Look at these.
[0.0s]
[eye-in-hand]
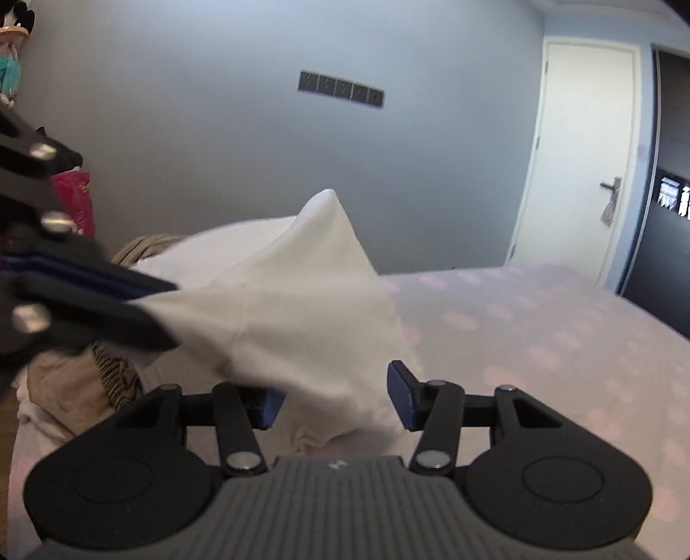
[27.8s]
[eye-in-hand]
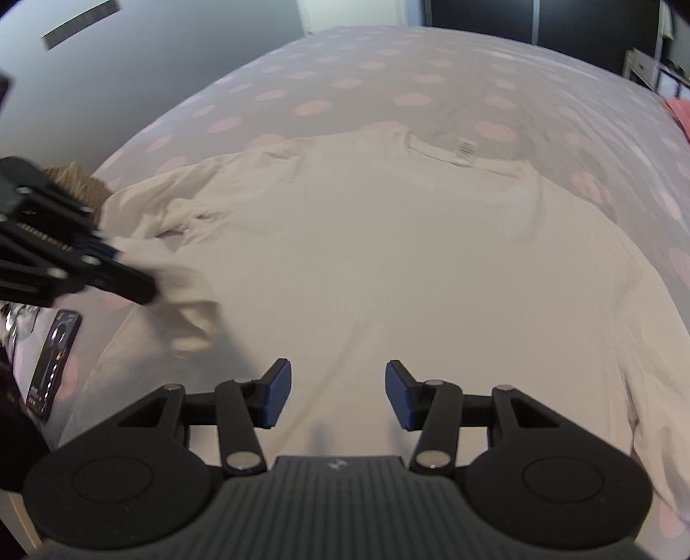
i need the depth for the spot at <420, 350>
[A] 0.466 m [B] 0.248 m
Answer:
B
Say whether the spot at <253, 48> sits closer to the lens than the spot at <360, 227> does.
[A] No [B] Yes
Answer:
A
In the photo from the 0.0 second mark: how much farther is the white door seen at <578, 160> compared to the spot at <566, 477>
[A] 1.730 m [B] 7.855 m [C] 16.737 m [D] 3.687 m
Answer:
A
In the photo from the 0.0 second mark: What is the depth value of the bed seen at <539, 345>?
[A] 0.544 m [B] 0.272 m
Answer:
A
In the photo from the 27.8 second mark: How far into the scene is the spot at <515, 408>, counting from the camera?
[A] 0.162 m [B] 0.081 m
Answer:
B
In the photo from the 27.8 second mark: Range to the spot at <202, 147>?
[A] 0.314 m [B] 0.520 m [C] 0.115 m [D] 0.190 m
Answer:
B
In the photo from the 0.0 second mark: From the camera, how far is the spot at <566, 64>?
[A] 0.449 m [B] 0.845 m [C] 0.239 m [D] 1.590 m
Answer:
D
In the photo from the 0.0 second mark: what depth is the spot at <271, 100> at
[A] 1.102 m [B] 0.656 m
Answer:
A
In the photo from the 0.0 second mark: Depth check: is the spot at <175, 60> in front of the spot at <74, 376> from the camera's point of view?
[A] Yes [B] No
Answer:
B
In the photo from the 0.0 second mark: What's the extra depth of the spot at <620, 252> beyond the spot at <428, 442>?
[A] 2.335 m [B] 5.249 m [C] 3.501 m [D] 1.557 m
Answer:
D
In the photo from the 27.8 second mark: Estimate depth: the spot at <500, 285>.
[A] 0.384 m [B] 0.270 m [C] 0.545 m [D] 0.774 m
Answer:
B
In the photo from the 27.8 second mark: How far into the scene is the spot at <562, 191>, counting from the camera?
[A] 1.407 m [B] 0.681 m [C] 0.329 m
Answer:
C
